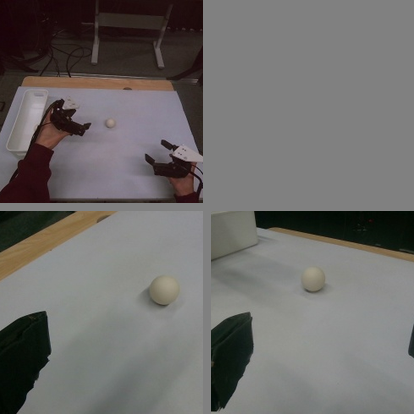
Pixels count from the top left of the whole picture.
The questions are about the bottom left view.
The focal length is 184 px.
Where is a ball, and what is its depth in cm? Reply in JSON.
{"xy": [163, 290], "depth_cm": 23.6}
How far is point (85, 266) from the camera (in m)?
0.307
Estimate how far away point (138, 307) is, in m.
0.261
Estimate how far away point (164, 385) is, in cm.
20.6
